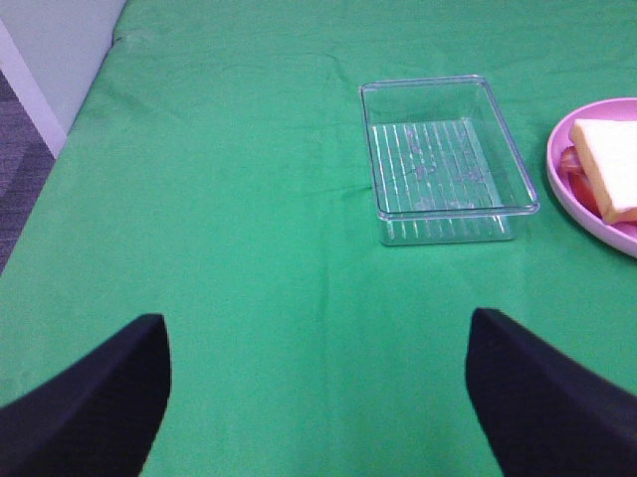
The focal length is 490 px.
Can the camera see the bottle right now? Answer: no
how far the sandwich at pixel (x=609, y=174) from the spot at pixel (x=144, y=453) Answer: roughly 43.1cm
